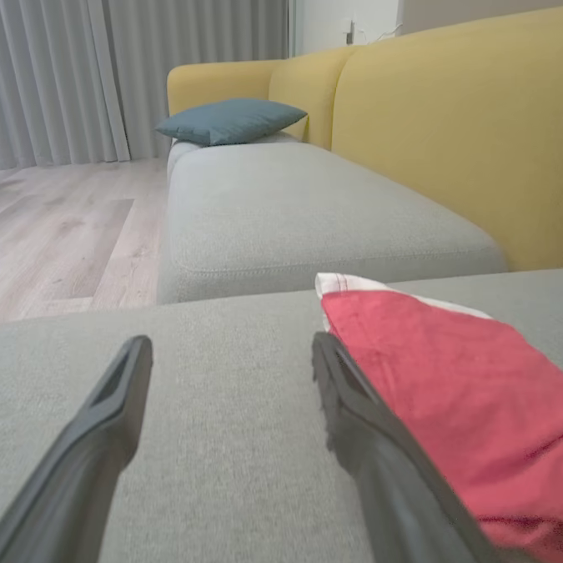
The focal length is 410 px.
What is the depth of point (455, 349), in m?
0.237
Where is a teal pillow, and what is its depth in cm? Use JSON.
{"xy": [242, 119], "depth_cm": 158.5}
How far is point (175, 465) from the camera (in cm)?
24.3
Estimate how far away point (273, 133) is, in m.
1.793
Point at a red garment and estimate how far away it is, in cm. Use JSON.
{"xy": [546, 474], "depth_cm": 18.0}
